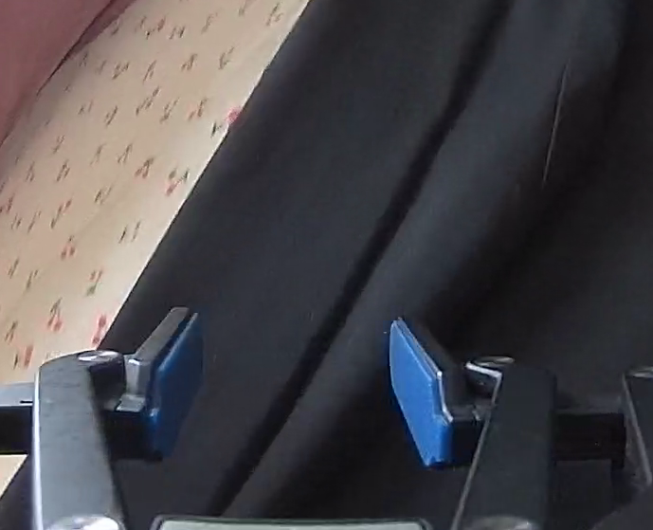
the surface at [634, 395] depth (from camera) (cm): 9
the surface at [470, 285] range from camera (cm): 16
the surface at [400, 159] depth value (cm): 20
the surface at [326, 229] vs the surface at [139, 74] closest: surface at [326, 229]
camera-to-surface at [297, 160] distance (cm): 22
the surface at [47, 45] camera distance (cm): 42
